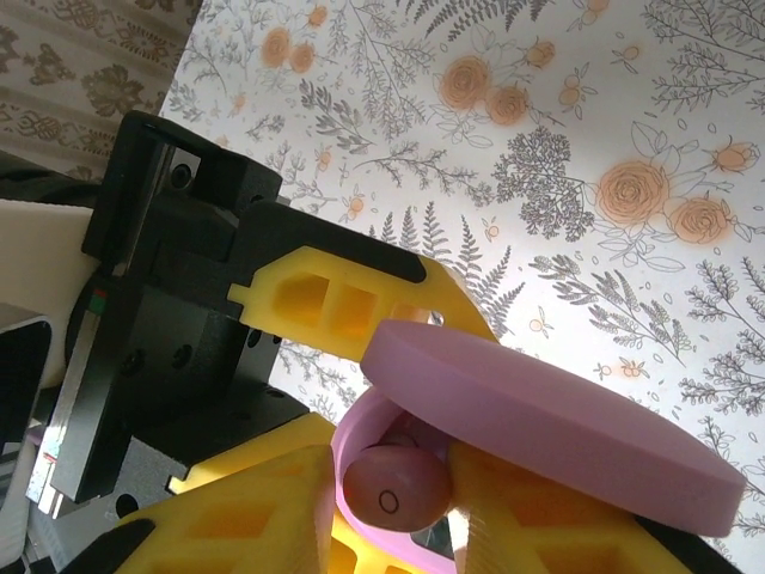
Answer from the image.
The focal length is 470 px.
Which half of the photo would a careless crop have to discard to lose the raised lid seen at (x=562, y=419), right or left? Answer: right
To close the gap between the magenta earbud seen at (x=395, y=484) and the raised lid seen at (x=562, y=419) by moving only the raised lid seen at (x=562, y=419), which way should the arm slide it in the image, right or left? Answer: left
